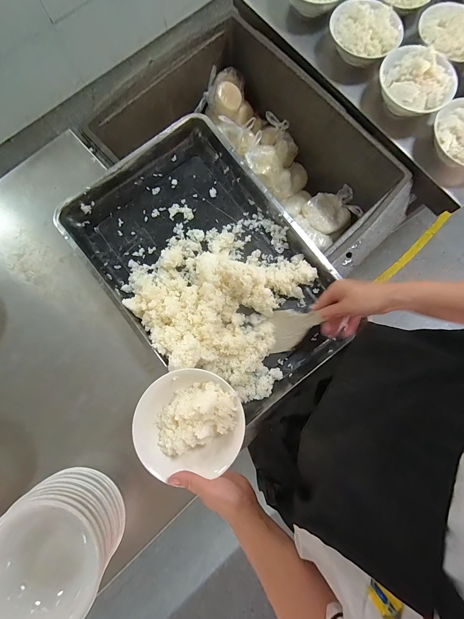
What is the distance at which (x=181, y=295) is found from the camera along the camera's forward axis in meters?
0.555

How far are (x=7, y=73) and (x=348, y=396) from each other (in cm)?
208.5

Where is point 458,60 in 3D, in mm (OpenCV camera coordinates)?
(539, -594, 634)

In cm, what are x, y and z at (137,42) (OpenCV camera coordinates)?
(-53.2, -150.0, 149.5)

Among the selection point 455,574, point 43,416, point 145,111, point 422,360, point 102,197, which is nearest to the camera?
point 455,574

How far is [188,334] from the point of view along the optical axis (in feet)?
1.737

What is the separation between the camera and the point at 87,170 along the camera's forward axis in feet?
2.042

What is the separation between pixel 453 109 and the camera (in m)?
0.598

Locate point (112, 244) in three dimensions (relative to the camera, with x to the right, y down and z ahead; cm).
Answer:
(-26.8, -14.6, 59.4)

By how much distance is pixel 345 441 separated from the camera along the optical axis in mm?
273

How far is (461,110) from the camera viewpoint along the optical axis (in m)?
0.598

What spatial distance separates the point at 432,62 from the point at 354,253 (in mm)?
449

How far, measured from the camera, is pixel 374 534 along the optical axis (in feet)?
0.671

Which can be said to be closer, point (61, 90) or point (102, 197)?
point (102, 197)

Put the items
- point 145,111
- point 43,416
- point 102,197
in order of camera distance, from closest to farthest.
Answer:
point 43,416 < point 102,197 < point 145,111

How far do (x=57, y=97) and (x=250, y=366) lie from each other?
1.914 m

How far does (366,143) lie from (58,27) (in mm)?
1690

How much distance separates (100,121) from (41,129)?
1.260 meters

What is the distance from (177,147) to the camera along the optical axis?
23.91 inches

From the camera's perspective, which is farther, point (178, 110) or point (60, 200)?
point (178, 110)

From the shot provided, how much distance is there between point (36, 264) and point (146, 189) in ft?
0.969

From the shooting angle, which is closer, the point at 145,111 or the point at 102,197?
the point at 102,197

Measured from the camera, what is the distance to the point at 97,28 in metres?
1.390
